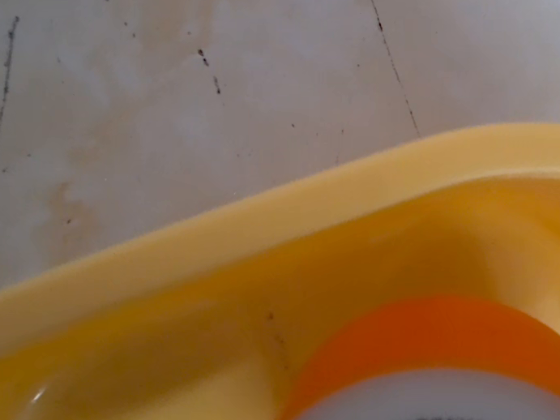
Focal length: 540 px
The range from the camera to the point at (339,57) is 11.8 centimeters.
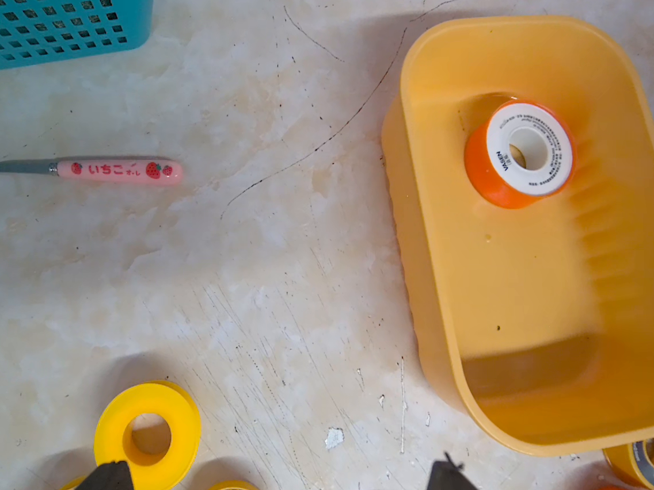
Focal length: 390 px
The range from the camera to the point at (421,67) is 27.8 centimeters.
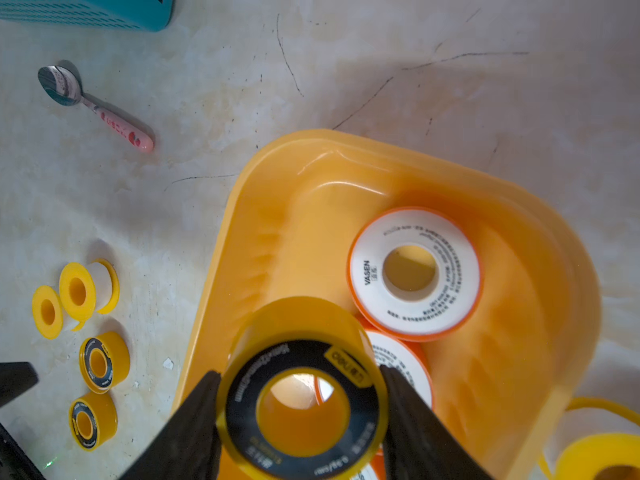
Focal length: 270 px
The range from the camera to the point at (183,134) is 23.4 centimeters.
